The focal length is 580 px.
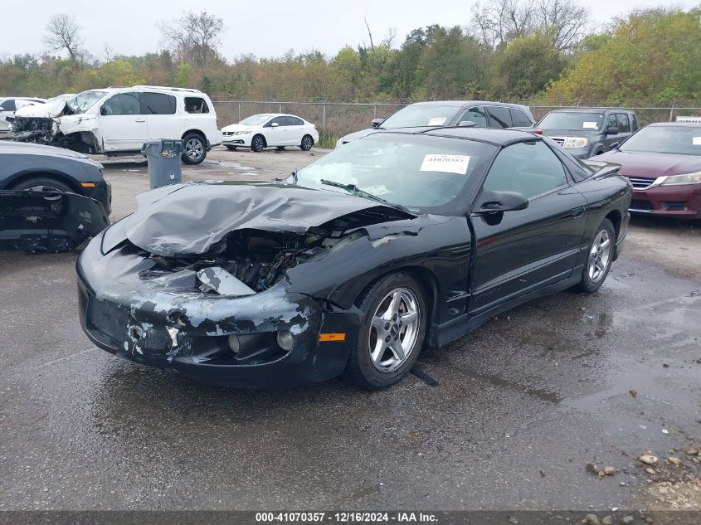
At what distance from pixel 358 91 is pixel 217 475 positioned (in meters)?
36.8

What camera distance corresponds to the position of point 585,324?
4762mm

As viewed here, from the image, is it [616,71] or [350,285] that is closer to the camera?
[350,285]

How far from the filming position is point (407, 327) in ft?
11.7

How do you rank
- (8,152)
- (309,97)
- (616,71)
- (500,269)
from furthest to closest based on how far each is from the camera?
(309,97), (616,71), (8,152), (500,269)

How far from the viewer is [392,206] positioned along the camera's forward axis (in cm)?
367

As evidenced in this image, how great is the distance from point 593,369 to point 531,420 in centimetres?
95

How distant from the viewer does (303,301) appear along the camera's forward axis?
294 cm

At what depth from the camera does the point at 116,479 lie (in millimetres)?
2590

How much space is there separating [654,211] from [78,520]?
8.51 metres

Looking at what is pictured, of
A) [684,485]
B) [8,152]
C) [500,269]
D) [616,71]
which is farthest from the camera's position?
[616,71]

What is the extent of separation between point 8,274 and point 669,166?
340 inches

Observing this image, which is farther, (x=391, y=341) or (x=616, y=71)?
(x=616, y=71)

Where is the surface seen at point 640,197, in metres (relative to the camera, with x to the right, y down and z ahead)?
(4.27, -0.95, 8.58)

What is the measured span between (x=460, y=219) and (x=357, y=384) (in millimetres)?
1272

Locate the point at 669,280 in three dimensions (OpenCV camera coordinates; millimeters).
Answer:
(3360, 192, 6141)

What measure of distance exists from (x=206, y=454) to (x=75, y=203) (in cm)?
408

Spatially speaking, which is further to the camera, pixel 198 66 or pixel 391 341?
pixel 198 66

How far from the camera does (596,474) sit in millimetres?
2758

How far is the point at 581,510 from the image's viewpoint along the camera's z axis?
250cm

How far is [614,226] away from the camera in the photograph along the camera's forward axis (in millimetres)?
5660

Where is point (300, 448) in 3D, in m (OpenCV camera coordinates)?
(-0.25, 0.92, 2.88)

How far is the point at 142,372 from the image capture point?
11.8 feet
